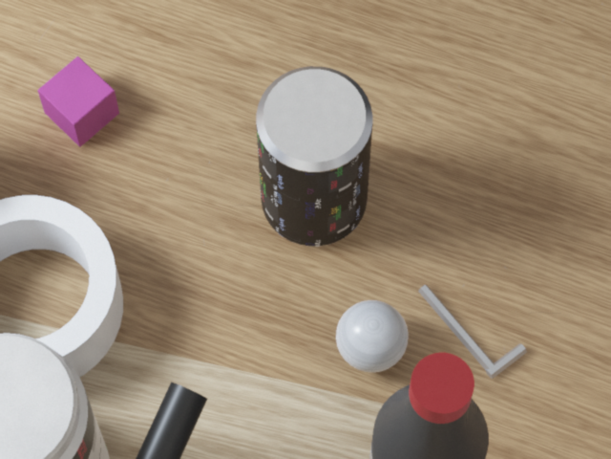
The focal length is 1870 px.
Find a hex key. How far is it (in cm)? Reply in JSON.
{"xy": [468, 339], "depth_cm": 112.9}
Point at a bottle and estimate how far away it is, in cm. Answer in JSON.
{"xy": [432, 415], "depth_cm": 88.2}
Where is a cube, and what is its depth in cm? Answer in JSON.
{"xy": [78, 101], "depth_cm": 115.8}
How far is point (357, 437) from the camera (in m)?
1.111
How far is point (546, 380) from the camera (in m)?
1.125
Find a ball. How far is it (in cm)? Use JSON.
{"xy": [371, 336], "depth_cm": 109.2}
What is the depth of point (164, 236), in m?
1.161
